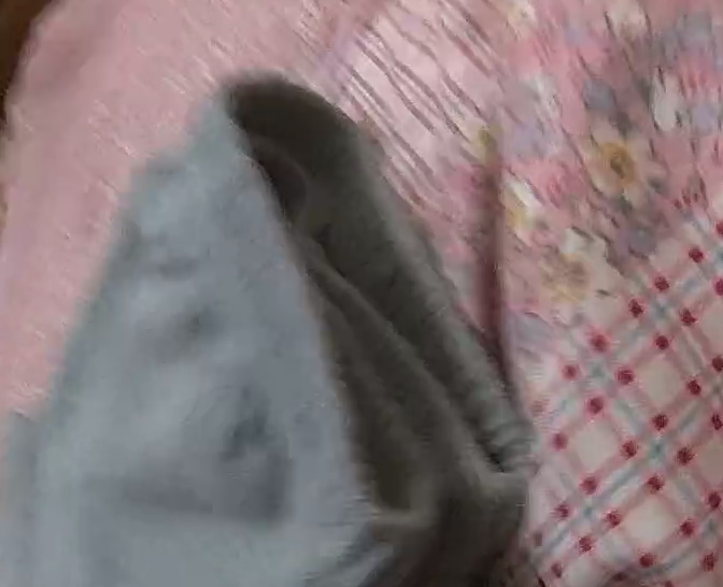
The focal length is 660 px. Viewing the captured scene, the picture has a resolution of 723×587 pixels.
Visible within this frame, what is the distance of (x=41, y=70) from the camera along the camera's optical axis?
5.503 feet

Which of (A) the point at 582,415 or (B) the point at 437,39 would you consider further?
(B) the point at 437,39

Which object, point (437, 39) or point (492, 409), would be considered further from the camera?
point (437, 39)

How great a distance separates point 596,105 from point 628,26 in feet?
0.07

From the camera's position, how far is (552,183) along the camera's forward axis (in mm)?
131

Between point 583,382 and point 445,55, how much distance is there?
111 millimetres

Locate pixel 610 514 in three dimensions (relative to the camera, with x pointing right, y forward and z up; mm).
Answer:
(50, 117, -39)

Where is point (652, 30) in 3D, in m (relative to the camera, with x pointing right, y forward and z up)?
(0.064, 0.123, 0.058)

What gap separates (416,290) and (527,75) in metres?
0.06

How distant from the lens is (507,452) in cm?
13.4

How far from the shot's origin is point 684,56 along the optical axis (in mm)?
119

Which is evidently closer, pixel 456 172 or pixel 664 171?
pixel 664 171

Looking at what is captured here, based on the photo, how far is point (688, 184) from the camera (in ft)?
0.39

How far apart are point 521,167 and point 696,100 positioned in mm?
42

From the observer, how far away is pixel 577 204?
128 millimetres

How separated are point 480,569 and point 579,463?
0.03 m

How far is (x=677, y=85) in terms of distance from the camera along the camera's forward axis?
0.12m

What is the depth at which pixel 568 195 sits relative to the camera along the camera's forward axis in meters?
0.13

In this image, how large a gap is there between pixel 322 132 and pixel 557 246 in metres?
0.10

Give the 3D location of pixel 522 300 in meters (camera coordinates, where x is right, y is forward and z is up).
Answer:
(0.034, 0.137, 0.000)

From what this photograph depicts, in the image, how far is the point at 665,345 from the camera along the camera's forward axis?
0.12 meters
